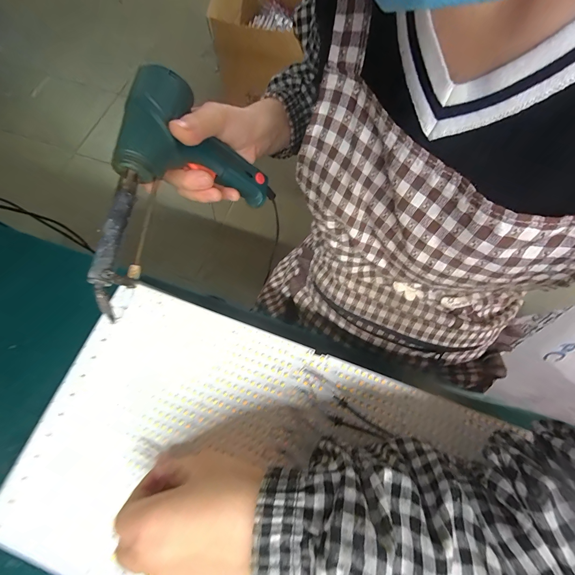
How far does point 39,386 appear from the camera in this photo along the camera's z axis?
0.292 m

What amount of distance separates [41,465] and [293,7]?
64.61 inches

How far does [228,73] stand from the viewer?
3.564 ft

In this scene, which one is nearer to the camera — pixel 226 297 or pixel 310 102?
pixel 310 102

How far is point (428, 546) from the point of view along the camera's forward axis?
13.9 centimetres

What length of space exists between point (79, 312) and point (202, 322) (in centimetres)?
17.2

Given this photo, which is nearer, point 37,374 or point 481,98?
point 481,98

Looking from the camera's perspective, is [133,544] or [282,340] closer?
[133,544]

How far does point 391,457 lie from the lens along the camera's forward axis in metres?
0.187

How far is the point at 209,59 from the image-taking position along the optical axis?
153.0cm

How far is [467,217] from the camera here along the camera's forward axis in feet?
0.586

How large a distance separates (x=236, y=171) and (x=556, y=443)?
1.053 ft

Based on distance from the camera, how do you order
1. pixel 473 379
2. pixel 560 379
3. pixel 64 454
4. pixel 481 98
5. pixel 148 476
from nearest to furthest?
pixel 481 98 < pixel 148 476 < pixel 64 454 < pixel 473 379 < pixel 560 379

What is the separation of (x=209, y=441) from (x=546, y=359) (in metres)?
0.584

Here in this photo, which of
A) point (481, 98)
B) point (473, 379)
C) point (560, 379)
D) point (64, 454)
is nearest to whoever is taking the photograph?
point (481, 98)

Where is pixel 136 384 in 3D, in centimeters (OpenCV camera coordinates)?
(-14.4, 9.2, 26.5)

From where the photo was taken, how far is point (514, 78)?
0.452ft

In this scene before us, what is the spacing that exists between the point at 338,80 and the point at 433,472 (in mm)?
273

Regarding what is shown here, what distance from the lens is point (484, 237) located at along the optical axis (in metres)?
0.175

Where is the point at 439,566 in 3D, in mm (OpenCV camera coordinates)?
(74, 135, 134)

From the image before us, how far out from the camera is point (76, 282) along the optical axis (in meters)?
0.341

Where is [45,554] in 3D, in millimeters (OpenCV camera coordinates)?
(-197, 217, 226)

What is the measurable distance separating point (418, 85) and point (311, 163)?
9.3 cm
